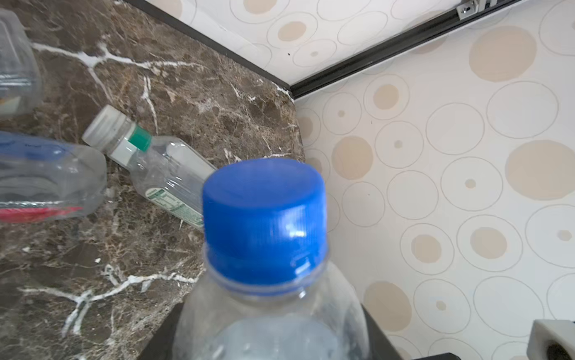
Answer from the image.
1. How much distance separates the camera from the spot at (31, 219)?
18.6 cm
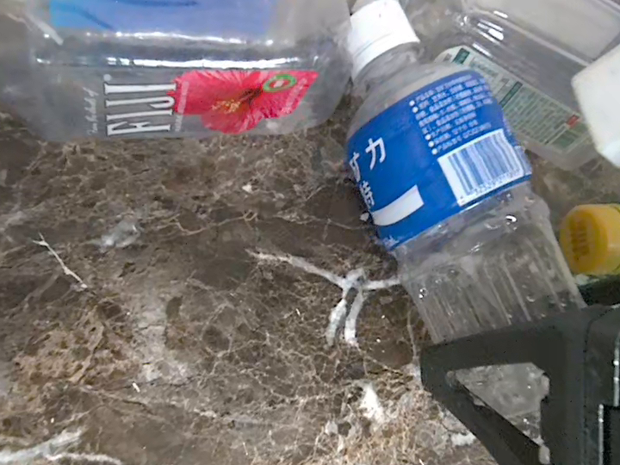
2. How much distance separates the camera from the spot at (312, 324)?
24.1 cm
